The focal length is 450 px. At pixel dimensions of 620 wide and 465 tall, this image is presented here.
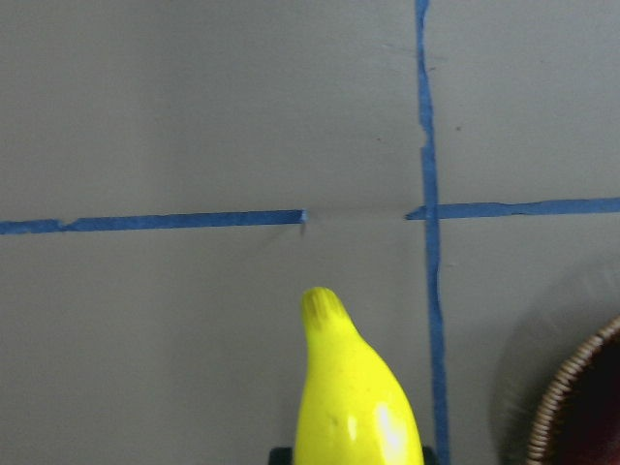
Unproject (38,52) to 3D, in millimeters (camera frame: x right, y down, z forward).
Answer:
(-205, -134, 336)

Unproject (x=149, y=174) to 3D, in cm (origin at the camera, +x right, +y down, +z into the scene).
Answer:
(-11.8, -4.1, 32.8)

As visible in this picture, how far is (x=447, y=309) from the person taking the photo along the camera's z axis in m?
0.310

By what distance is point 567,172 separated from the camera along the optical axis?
305 mm

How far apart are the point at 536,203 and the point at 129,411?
32.4 centimetres

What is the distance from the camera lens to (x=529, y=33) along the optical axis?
30.9 centimetres

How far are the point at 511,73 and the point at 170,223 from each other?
0.262 m

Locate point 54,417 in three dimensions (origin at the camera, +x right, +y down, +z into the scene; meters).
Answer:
(-0.190, 0.138, 0.330)

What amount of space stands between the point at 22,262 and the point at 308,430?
0.301m

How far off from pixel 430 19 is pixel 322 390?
0.280 meters

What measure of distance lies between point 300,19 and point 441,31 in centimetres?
9.9

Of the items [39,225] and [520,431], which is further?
[39,225]

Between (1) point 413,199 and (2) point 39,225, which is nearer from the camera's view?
(1) point 413,199

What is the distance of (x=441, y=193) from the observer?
0.311m

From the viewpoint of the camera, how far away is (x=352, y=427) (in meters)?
0.119

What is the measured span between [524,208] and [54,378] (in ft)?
1.178

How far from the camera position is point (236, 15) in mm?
325

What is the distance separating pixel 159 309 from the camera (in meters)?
0.326

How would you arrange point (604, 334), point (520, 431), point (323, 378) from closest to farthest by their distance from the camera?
point (323, 378) → point (604, 334) → point (520, 431)

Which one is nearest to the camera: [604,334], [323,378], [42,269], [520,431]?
[323,378]

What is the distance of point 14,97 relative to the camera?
336mm

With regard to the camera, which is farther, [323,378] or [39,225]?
[39,225]

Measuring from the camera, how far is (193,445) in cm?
32.2
